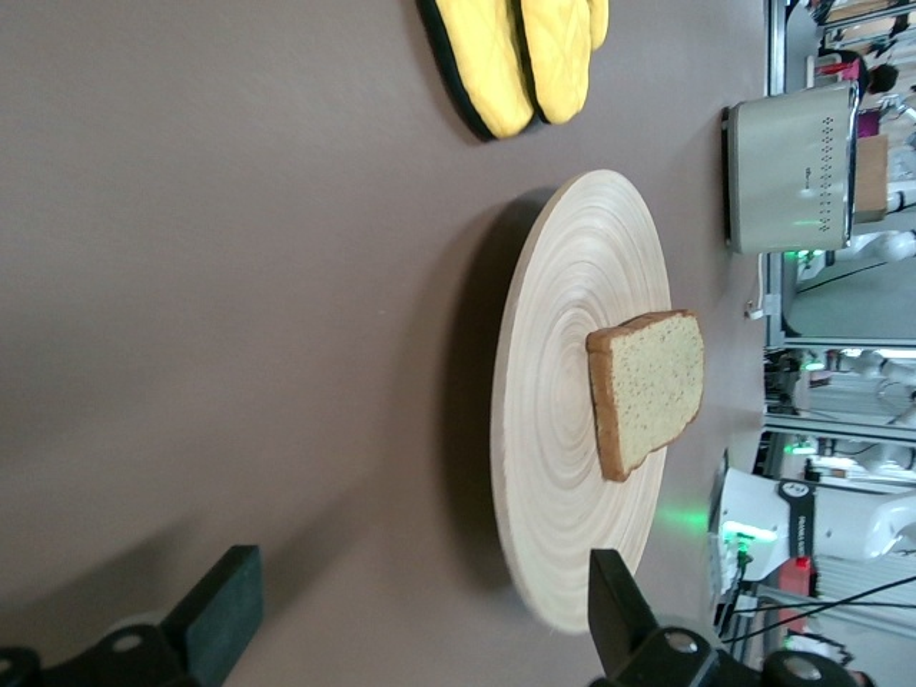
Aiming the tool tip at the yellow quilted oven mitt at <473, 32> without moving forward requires 15 mm to the right and 201 mm up.
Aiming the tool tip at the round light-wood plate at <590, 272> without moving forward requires 95 mm to the right and 95 mm up.
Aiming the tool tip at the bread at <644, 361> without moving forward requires 146 mm to the right and 31 mm up.
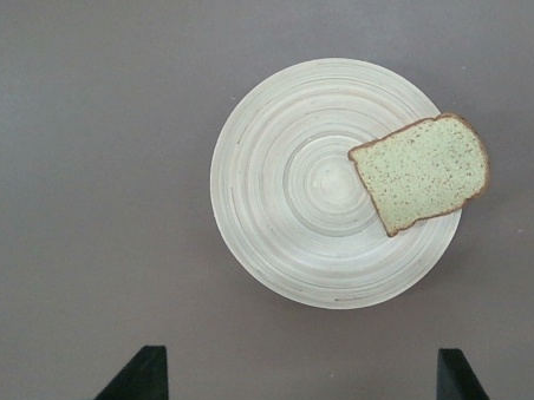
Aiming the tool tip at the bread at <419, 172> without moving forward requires 108 mm to the right and 44 mm up.
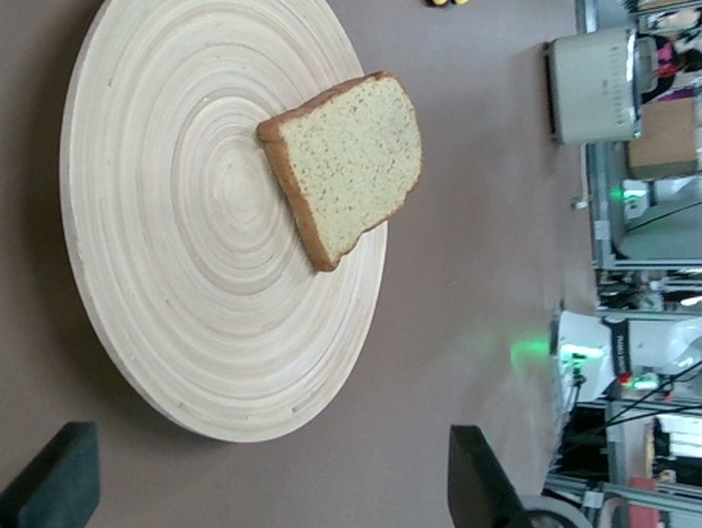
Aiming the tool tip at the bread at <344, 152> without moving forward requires 33 mm to the right and 82 mm up.
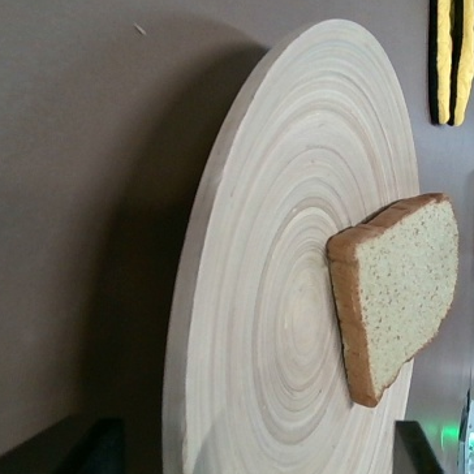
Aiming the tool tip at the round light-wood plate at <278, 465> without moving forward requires 4 mm to the right and 51 mm down.
